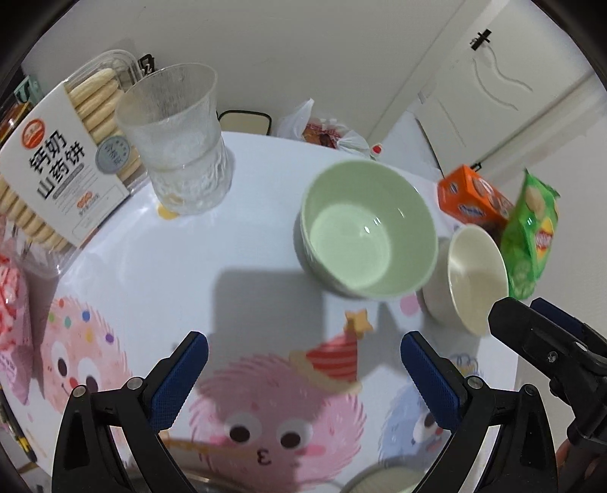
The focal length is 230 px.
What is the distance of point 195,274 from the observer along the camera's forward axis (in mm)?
188

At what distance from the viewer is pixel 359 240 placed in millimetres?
227

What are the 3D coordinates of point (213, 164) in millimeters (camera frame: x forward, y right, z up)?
(163, -73, 82)

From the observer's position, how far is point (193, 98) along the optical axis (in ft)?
0.436

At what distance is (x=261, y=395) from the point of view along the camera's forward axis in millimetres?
177

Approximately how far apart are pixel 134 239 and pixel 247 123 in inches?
31.07

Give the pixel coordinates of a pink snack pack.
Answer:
(11,322)

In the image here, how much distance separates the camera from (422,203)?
0.602 feet

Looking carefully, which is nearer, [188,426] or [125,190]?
[188,426]

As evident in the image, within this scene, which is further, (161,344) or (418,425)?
(418,425)

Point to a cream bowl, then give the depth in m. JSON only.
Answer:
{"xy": [476, 275], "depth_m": 0.231}

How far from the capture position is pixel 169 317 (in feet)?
0.573

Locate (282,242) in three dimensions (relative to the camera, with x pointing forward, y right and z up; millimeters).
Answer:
(212, -20, 22)

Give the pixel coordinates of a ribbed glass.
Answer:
(178, 140)

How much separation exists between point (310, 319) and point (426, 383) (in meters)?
0.132

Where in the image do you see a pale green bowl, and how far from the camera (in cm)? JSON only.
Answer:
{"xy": [368, 228], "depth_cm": 23.1}

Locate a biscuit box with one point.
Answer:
(57, 159)

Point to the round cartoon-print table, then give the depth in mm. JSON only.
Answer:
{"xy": [171, 273], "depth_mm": 183}

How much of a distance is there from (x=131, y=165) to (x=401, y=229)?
276 mm

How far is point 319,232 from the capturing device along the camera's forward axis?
22.0 cm

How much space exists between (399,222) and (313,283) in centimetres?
10.1

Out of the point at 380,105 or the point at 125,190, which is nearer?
the point at 125,190

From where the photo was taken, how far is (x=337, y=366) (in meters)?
0.196
